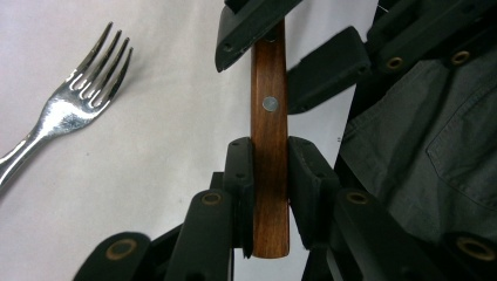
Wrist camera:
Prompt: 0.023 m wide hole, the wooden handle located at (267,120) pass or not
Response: yep

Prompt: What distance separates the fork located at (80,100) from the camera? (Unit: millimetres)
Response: approximately 135 mm

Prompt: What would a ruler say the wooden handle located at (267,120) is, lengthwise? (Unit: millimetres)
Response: approximately 75 mm

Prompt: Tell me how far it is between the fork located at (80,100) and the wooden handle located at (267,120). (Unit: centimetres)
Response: approximately 10.8 cm

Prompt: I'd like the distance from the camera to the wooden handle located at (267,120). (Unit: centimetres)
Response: approximately 8.8 cm

